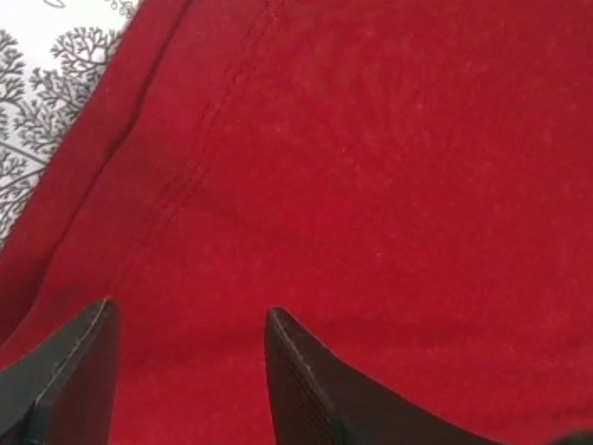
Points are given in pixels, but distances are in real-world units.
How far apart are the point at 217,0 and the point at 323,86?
0.038 m

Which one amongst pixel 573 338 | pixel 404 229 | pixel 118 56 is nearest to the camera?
pixel 118 56

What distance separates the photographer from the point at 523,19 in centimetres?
20.0

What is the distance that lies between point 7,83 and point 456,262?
0.146 m

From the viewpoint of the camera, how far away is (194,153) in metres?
0.181

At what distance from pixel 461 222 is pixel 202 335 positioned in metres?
0.088

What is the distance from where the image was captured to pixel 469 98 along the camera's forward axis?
0.202m

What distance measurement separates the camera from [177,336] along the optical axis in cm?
20.0

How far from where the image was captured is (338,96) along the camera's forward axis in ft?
0.622

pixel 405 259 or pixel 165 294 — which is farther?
pixel 405 259

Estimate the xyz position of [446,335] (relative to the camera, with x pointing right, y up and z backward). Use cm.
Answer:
(4.9, -3.8, -23.0)

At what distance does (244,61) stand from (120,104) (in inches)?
1.39

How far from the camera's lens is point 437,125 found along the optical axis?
0.202 meters

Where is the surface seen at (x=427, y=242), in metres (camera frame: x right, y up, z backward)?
(0.040, -0.006, -0.214)

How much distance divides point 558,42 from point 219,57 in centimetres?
10.1

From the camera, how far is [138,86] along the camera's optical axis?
17.2 centimetres

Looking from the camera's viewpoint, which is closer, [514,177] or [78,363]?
[78,363]

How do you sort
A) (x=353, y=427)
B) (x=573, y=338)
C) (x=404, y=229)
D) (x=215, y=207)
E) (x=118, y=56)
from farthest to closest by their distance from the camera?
(x=573, y=338) > (x=404, y=229) > (x=215, y=207) > (x=118, y=56) > (x=353, y=427)

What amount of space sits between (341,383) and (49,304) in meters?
0.115

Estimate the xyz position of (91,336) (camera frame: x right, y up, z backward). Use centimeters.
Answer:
(-3.7, -2.1, -11.5)

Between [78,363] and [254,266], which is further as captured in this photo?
[254,266]

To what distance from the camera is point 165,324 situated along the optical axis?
197 mm

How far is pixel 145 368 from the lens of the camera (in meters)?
0.200
